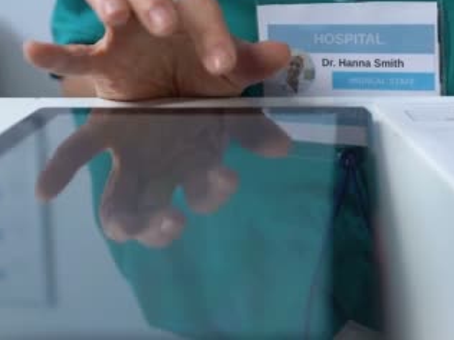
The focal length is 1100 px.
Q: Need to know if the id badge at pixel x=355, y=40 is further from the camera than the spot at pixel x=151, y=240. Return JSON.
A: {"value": true}
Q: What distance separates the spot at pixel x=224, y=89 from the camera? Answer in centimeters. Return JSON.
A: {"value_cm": 54.3}
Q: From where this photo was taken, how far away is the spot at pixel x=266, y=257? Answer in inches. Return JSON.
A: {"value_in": 14.6}
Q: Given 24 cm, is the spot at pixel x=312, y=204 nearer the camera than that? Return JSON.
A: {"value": false}
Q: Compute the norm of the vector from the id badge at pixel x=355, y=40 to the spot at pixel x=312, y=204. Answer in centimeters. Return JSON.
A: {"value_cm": 17.6}
